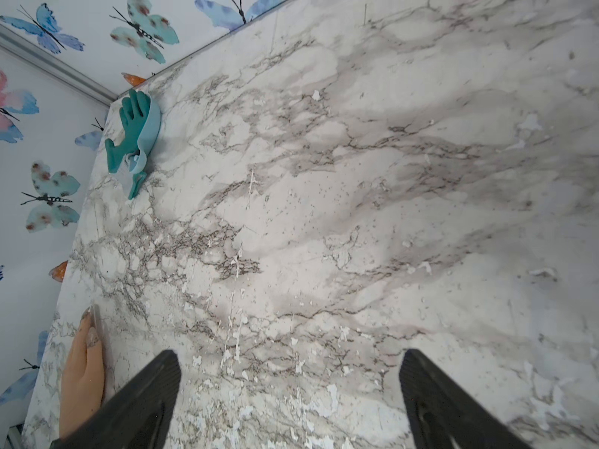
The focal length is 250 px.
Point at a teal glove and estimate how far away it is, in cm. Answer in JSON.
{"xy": [134, 105], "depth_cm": 48.1}
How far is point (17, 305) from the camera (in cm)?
55.4
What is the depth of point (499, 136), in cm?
17.7
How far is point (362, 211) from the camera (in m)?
0.22
